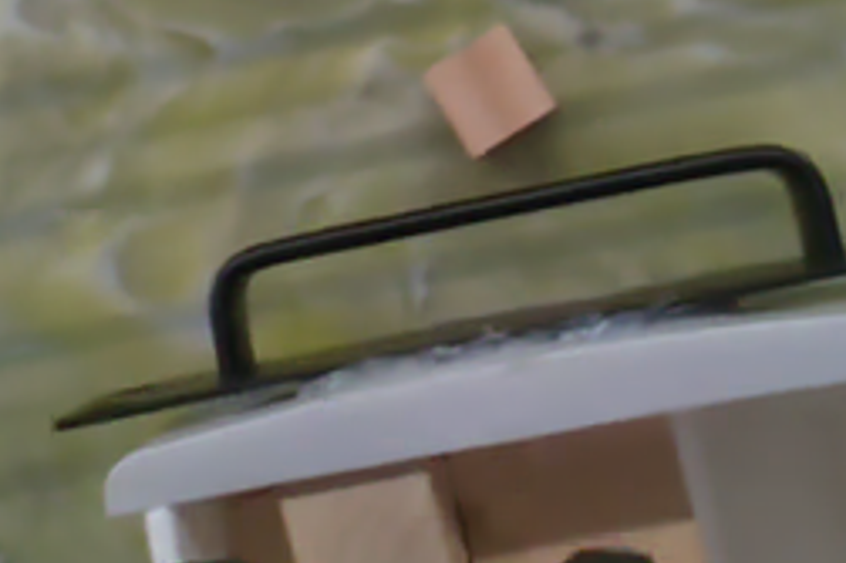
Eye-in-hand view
[request] Does nudging the black handle toward the right edge of the picture mean closing in on the block at (x=487, y=85) sideways?
[reply] no
[request] After a 90-degree clockwise rotation of the image, is the block at (x=487, y=85) positioned below or above the black handle?
[reply] above
